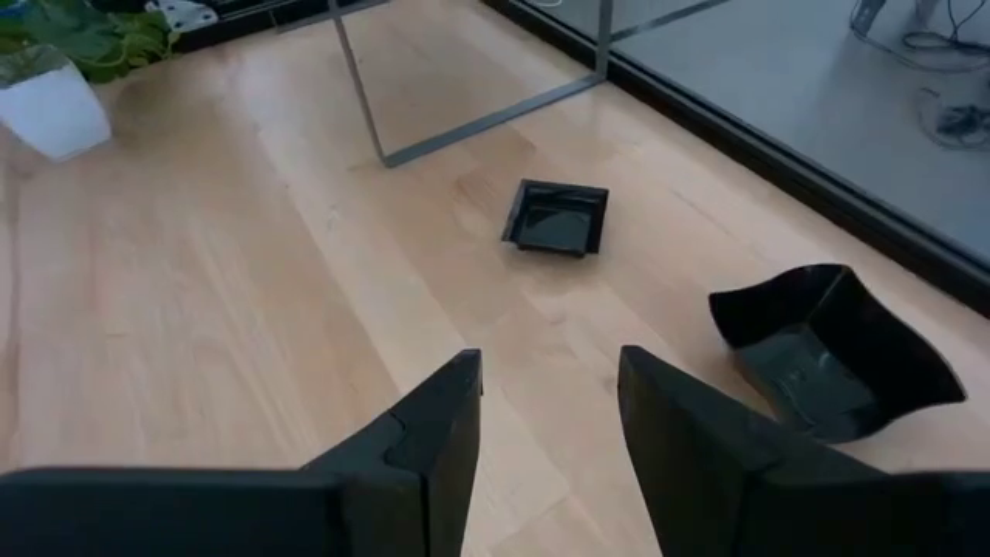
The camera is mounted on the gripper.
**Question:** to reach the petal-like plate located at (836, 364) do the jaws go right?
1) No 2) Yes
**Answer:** 2)

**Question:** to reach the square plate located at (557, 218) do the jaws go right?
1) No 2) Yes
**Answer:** 2)

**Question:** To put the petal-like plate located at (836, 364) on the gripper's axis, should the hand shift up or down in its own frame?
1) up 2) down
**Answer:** 2)

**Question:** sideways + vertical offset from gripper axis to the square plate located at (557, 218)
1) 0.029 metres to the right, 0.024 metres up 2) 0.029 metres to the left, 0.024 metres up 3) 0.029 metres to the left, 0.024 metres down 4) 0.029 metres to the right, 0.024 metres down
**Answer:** 4)

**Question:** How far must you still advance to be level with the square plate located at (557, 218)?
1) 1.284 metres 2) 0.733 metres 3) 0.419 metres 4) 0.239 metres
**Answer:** 4)

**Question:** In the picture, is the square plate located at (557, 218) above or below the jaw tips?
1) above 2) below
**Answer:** 1)

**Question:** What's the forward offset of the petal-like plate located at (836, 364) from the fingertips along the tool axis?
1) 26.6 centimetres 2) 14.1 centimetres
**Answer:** 2)

